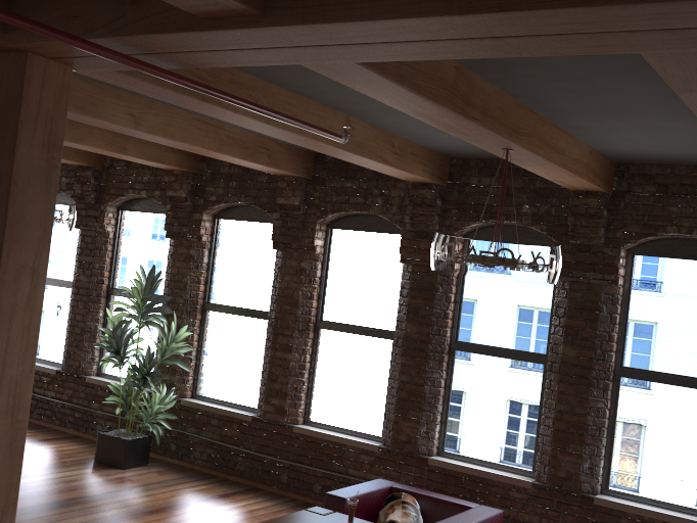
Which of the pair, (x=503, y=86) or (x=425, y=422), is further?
(x=425, y=422)

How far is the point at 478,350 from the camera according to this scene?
322 inches

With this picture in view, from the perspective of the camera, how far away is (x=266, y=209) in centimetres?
924

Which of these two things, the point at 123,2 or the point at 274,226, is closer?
the point at 123,2

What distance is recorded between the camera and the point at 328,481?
8677 millimetres

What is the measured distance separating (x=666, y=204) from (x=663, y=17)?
4.82 metres

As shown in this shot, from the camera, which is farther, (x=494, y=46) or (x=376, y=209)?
(x=376, y=209)

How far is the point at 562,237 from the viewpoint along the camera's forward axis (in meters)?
7.67

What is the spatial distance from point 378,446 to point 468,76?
449 cm

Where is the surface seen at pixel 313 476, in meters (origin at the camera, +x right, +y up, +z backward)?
(-0.34, -2.07, -8.77)

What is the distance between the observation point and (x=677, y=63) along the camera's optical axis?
3.37 m

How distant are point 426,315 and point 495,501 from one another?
1.71 meters

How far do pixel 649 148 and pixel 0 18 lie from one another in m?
4.84

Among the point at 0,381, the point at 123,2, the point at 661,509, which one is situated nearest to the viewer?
the point at 123,2

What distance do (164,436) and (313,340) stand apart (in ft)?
6.46

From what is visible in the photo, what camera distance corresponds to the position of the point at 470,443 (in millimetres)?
8176

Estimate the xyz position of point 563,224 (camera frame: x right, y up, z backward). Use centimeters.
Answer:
(180, 31, -768)

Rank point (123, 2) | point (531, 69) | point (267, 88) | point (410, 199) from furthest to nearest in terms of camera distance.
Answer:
1. point (410, 199)
2. point (267, 88)
3. point (531, 69)
4. point (123, 2)

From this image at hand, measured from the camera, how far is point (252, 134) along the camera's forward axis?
8093mm

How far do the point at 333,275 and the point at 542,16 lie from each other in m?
6.32

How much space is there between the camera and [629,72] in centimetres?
459

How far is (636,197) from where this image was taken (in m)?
7.40

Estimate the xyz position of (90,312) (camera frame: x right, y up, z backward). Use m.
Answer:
(-3.03, -0.59, -10.49)
